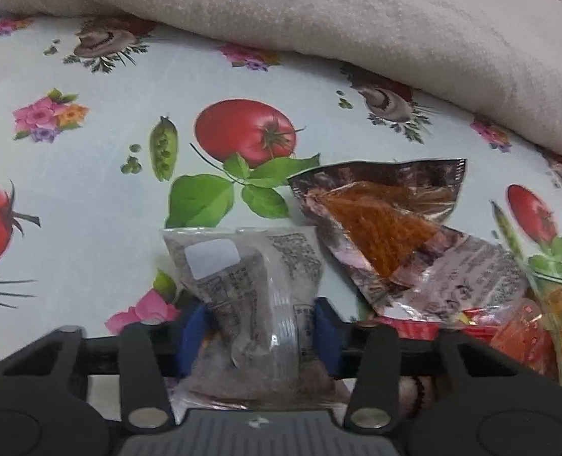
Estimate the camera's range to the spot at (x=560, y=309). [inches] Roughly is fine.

8

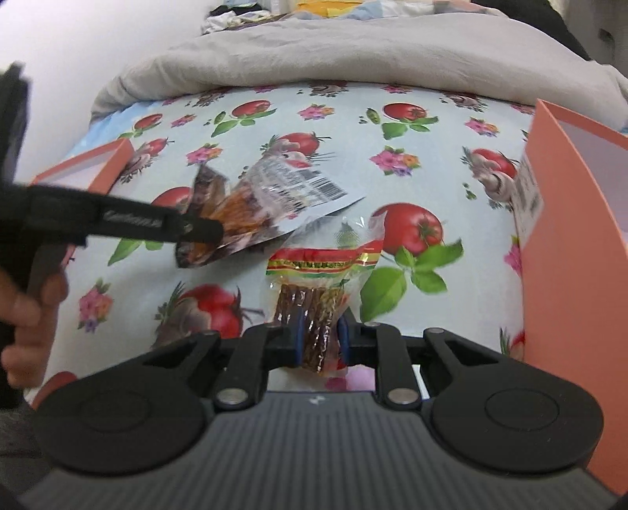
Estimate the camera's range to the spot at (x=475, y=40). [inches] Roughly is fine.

19

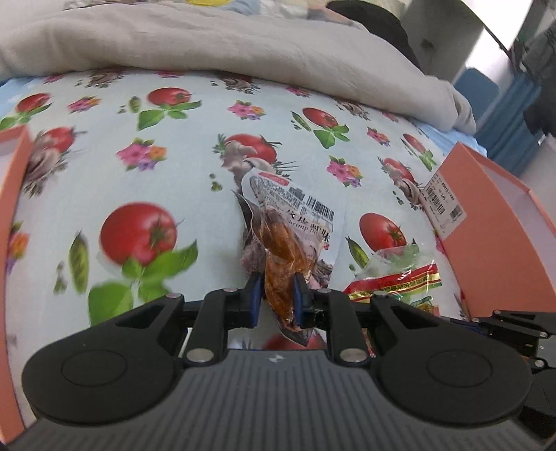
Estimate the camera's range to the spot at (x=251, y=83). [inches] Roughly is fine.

17

